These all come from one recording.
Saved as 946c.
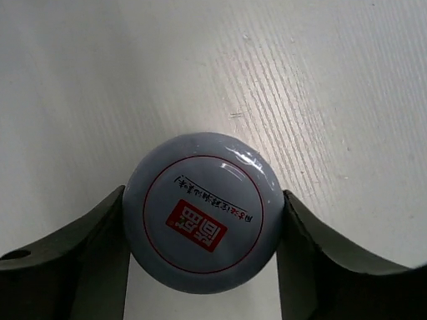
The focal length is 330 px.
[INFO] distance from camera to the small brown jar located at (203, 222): 4.4 in
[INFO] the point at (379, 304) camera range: 1.9 in
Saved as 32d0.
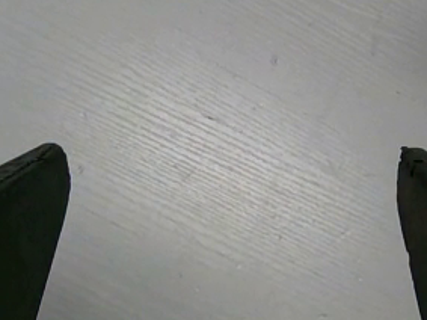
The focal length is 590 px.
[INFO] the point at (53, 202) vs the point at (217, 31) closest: The point at (53, 202)
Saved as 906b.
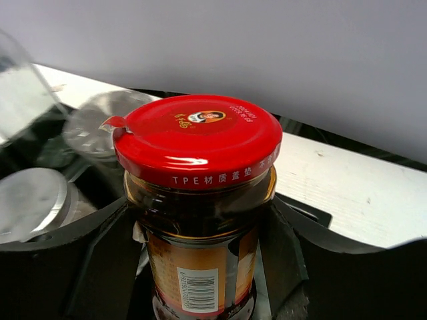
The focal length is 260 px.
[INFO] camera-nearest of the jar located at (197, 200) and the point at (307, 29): The jar located at (197, 200)
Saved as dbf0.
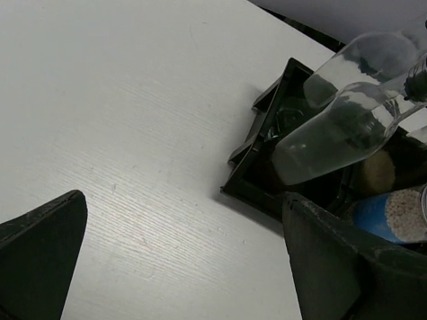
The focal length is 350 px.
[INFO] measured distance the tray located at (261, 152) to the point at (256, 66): 7.1 in
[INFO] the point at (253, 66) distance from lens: 20.2 in
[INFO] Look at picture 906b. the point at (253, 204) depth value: 3.9 in
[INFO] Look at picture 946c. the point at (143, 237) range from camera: 4.5 in
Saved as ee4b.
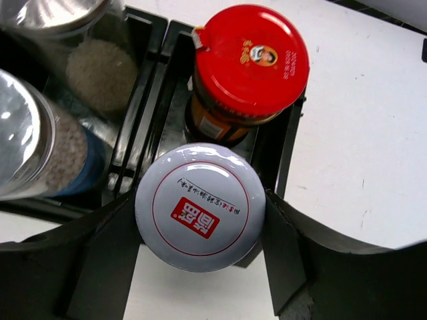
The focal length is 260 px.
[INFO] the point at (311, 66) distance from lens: 12.0 in
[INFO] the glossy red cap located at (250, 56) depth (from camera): 5.4 in
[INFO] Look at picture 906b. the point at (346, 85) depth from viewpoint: 12.7 in
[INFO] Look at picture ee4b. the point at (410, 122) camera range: 12.5 in
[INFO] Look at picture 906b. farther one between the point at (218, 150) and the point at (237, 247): The point at (237, 247)
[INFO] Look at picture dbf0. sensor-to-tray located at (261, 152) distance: 15.2 in
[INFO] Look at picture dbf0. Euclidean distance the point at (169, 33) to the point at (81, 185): 9.4 in
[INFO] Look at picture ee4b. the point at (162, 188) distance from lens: 4.6 in
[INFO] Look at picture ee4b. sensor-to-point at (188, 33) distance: 7.9 in
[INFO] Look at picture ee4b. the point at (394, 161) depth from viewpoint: 12.1 in
